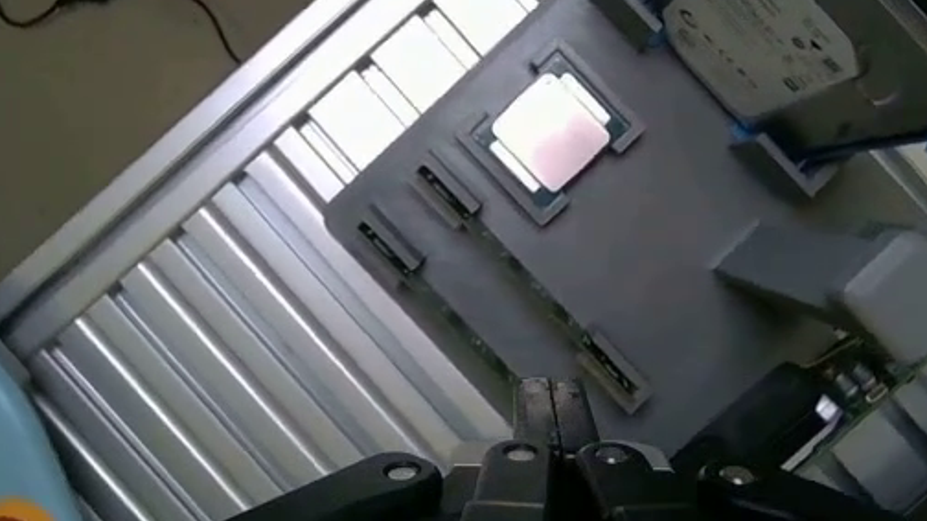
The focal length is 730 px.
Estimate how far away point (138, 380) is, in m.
0.346
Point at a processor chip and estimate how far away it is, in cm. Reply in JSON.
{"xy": [550, 129], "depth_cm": 32.2}
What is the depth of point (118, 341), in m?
0.346
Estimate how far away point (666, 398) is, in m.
0.334
